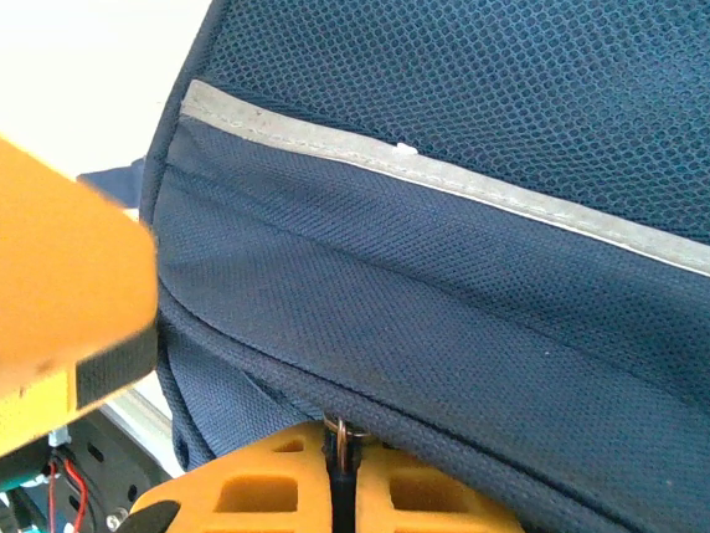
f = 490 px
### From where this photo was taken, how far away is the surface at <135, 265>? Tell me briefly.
Estimated at 2.6 in.

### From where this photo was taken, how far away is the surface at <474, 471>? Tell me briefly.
Estimated at 2.5 in.

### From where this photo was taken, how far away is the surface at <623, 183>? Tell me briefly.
Estimated at 3.7 in.

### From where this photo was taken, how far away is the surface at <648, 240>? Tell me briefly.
Estimated at 3.7 in.

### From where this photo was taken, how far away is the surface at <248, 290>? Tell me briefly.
Estimated at 4.2 in.

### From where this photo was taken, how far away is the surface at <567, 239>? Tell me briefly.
Estimated at 3.8 in.

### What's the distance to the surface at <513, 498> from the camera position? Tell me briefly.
That's 2.5 in.

